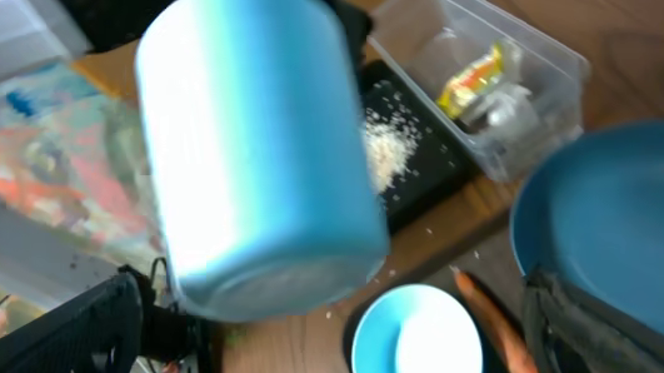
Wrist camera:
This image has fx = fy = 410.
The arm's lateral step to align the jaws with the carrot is 155 millimetres to the right.
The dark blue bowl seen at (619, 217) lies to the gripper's right.
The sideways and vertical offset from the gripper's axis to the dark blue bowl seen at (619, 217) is 268 millimetres to the right and 129 millimetres down.
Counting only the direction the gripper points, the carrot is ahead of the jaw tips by 173 millimetres.
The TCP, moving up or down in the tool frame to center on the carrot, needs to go 210 millimetres down.
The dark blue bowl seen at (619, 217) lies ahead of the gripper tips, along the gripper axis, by 240 millimetres.
